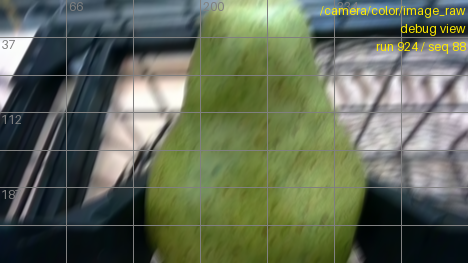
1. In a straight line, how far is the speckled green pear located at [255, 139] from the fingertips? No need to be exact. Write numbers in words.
Five centimetres
